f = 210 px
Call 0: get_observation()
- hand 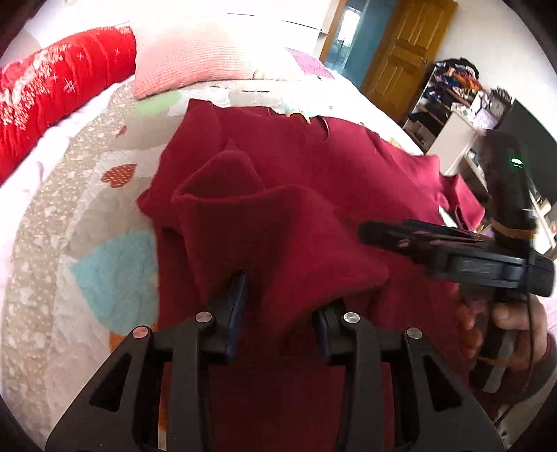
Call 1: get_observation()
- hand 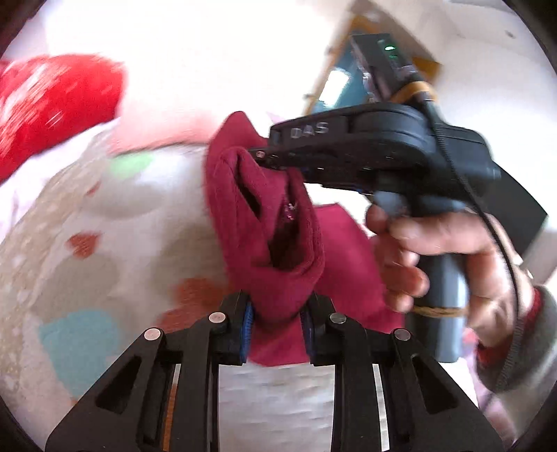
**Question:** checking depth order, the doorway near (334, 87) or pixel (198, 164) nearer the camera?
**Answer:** pixel (198, 164)

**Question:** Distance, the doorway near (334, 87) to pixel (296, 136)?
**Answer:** 324.7 centimeters

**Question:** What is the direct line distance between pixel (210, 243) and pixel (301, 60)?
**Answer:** 207.8 centimeters

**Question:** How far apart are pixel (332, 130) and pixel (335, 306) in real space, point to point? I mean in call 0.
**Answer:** 30.5 centimeters

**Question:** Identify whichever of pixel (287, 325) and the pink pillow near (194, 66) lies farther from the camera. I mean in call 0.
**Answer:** the pink pillow near (194, 66)

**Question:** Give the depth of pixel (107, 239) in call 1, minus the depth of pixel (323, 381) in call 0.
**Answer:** 8.5 centimeters

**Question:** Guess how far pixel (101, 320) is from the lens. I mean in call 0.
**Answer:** 10.6 centimeters

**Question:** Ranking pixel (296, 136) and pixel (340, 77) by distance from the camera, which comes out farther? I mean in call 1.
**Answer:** pixel (340, 77)

